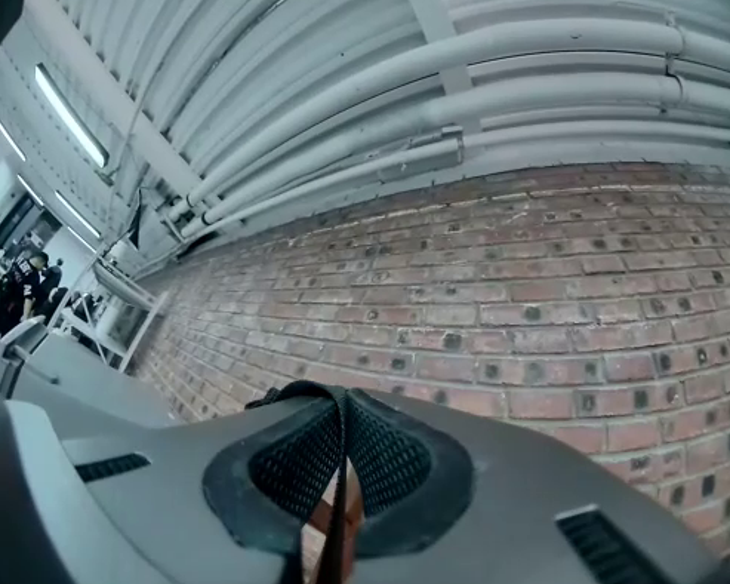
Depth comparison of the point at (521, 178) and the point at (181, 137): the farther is the point at (181, 137).
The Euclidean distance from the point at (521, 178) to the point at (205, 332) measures 1412 millimetres.
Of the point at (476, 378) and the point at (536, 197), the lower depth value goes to the point at (476, 378).
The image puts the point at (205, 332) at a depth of 889 millimetres.
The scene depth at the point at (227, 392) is 621 millimetres.
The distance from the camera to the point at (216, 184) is 960 millimetres.
